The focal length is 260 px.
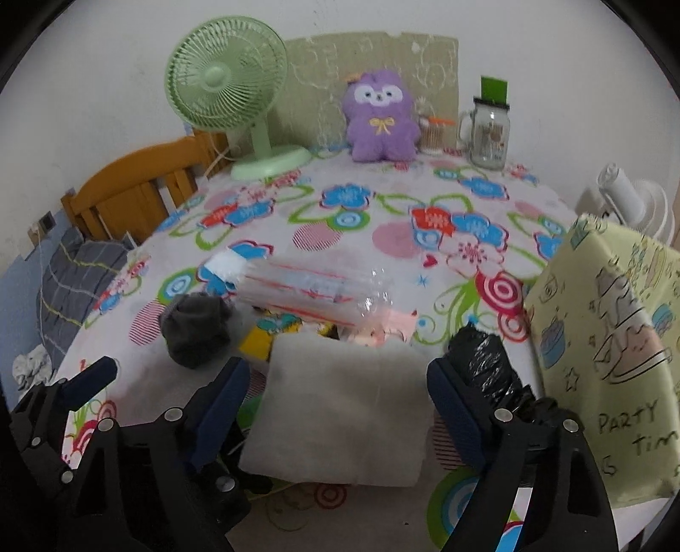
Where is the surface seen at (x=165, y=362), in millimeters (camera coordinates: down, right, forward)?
(60, -146, 180)

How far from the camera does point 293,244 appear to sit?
0.273 m

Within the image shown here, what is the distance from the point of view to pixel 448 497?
0.100 metres

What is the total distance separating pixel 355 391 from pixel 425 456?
6.5 cm

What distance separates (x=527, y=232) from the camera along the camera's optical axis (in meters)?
0.257

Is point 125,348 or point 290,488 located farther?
point 125,348

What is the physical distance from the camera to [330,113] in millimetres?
499

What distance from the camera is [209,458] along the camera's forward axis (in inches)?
2.61

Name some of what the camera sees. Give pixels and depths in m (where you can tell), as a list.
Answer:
- green fan [230, 85]: 0.281 m
- crumpled black plastic bag [485, 361]: 0.126 m
- folded white cloth [344, 408]: 0.106 m
- table [383, 204]: 0.318 m
- purple plush toy [378, 119]: 0.394 m
- pale yellow printed box [604, 340]

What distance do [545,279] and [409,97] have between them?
45.2 centimetres

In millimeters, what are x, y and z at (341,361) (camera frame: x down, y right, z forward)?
(32, 2, 117)

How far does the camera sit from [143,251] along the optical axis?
1.034 ft

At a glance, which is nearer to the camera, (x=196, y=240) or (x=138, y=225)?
(x=196, y=240)

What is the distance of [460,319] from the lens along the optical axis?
184 millimetres

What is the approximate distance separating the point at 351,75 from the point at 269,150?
24.1 centimetres

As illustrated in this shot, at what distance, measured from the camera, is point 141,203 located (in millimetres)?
660

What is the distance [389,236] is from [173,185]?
696 mm

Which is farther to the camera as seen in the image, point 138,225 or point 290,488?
point 138,225
